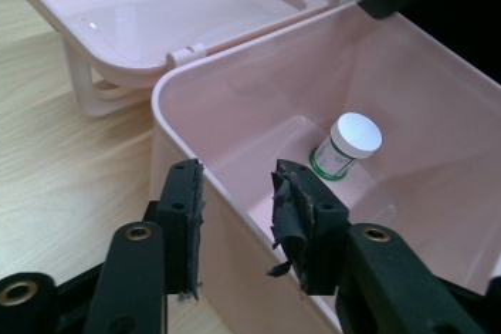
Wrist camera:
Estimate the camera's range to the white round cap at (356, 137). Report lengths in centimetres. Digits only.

25.3

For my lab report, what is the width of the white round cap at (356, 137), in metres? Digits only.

0.038

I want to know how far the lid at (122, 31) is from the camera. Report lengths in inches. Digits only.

8.3

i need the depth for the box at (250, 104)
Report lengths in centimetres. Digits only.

23.3

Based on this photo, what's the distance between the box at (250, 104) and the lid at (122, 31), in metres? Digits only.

0.103

